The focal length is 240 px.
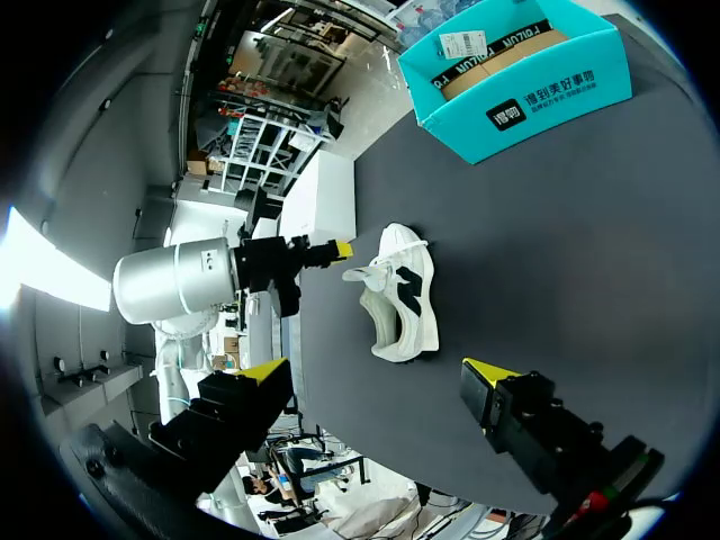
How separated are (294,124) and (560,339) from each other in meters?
3.739

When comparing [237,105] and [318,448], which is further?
[237,105]

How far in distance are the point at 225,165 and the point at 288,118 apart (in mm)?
1759

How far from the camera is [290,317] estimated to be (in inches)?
44.63

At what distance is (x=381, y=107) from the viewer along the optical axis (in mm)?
2155

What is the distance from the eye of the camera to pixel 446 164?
45.8 cm

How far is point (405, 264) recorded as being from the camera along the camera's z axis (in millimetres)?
453

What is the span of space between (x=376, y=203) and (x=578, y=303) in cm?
55.1

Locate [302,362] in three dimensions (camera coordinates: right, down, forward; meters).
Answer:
(-0.339, 0.389, 0.983)

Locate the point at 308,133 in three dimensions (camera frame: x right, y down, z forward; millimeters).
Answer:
(-998, -2099, 2897)

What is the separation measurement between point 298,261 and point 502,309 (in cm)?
32.6

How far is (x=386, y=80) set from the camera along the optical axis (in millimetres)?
2164

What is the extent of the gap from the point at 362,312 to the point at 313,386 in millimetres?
476

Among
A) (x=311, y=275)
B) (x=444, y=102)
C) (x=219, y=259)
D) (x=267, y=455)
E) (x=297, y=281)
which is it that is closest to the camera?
(x=219, y=259)

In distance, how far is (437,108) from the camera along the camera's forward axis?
37.9 centimetres

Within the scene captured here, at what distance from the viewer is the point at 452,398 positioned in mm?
389

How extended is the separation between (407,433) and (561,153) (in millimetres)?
643

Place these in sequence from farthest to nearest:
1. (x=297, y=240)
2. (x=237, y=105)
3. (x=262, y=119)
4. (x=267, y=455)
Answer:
(x=262, y=119) > (x=237, y=105) > (x=267, y=455) > (x=297, y=240)

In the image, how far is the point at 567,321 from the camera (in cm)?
25.3

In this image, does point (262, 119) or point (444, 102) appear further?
point (262, 119)

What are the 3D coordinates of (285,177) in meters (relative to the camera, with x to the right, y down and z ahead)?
(-1.930, -2.094, 4.391)

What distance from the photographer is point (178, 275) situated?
212 mm
